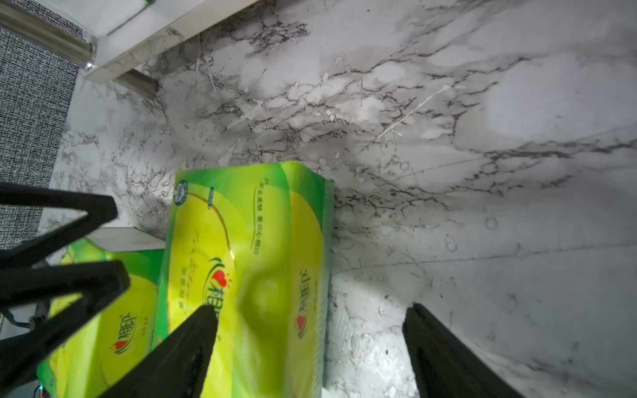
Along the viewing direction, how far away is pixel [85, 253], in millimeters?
194 mm.

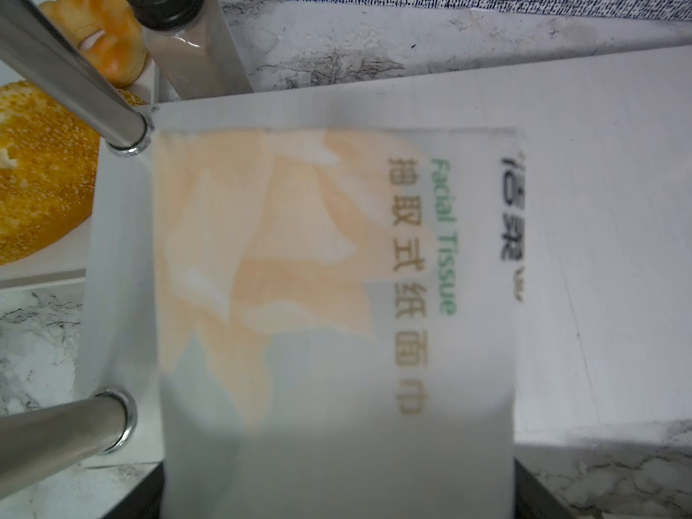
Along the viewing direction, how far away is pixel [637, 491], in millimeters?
193 mm.

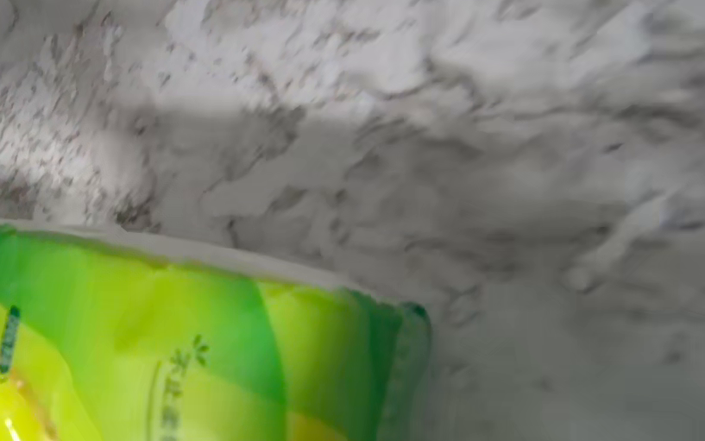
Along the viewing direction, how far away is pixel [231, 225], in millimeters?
150 mm.

